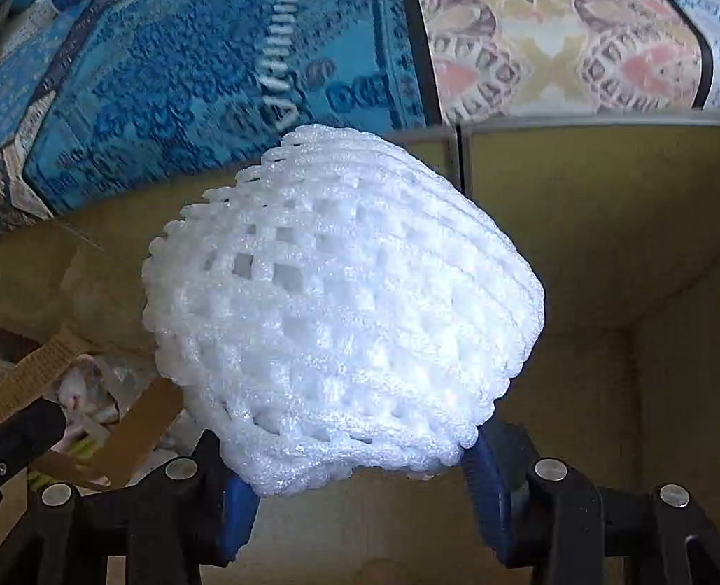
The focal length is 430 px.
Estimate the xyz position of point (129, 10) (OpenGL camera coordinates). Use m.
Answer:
(-0.177, 0.214, -0.242)

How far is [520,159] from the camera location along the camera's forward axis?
244 millimetres

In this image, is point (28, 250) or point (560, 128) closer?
point (560, 128)

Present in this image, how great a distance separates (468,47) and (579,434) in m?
0.805

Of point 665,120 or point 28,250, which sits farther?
point 28,250

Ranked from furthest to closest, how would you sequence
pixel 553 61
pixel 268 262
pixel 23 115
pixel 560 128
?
pixel 23 115, pixel 560 128, pixel 553 61, pixel 268 262

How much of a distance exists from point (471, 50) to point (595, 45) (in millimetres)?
53

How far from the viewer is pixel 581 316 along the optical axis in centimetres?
63.9

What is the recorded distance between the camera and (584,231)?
33.7 cm

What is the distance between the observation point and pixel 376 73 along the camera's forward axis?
157 mm

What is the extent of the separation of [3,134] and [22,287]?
1.051 feet

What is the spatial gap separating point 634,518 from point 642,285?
1.709 ft

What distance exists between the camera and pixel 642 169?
0.238m

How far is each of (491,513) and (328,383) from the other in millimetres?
44

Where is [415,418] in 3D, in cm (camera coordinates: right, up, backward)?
(1.1, -2.4, -8.0)

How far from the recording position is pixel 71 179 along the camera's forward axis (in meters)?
0.212

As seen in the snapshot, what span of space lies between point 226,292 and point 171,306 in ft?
0.044

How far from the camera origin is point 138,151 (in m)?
0.195

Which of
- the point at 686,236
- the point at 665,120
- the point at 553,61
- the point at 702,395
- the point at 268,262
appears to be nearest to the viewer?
the point at 268,262

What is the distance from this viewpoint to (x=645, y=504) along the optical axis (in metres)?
0.068

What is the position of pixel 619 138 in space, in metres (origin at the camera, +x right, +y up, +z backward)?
(0.154, 0.091, -0.210)

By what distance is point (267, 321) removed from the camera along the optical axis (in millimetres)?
76

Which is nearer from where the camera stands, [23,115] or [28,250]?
[23,115]
